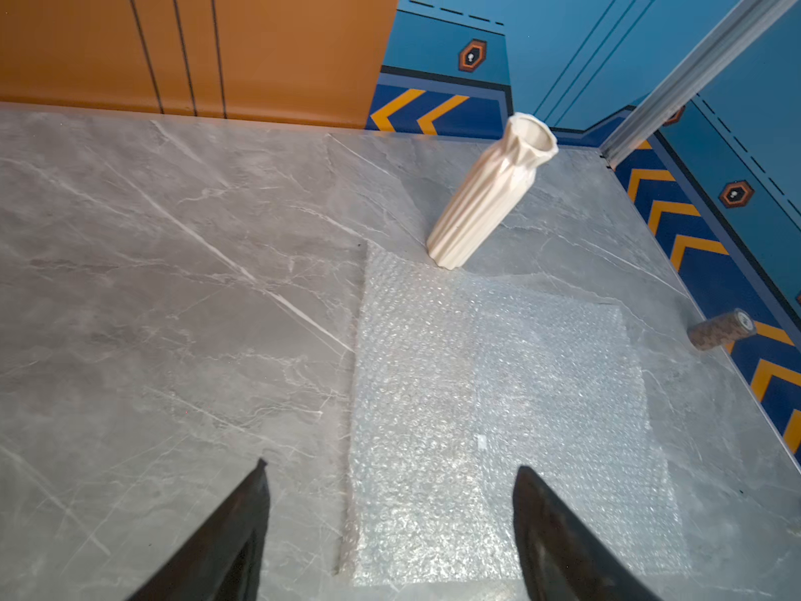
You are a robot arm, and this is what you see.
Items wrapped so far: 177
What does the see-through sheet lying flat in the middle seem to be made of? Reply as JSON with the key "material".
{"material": "plastic"}

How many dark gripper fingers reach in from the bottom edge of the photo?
Two fingers

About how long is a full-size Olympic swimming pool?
An Olympic swimming pool is about 50 metres long.

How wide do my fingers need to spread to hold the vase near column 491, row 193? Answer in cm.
roughly 5.7 centimeters

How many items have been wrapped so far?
177 items

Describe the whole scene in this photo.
A sheet of clear bubble wrap lies on a grey marbled surface, with a white ridged vase standing at its far edge and a small speckled brown cylinder off to the right. Behind them are orange and blue panels, some decorated with yellow chevrons. Two dark gripper fingers reach in from the bottom of the view.

